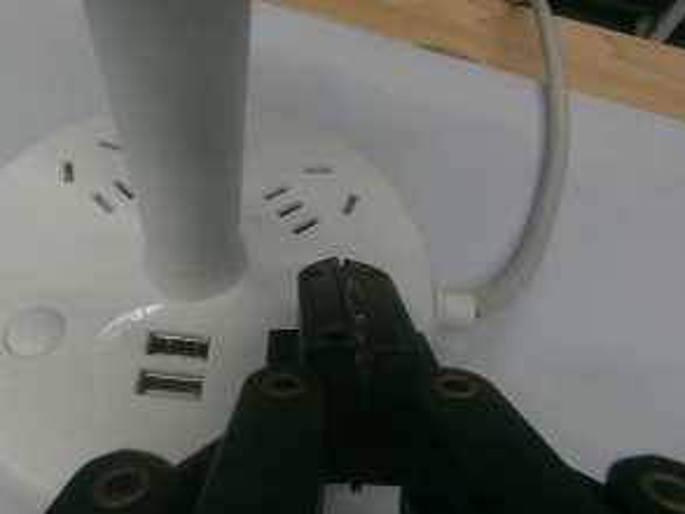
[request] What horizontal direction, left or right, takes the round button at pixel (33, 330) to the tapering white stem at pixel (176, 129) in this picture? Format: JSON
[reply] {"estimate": "right"}
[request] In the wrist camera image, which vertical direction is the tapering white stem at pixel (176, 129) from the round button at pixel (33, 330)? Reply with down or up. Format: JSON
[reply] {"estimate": "up"}
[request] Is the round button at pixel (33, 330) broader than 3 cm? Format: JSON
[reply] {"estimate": false}
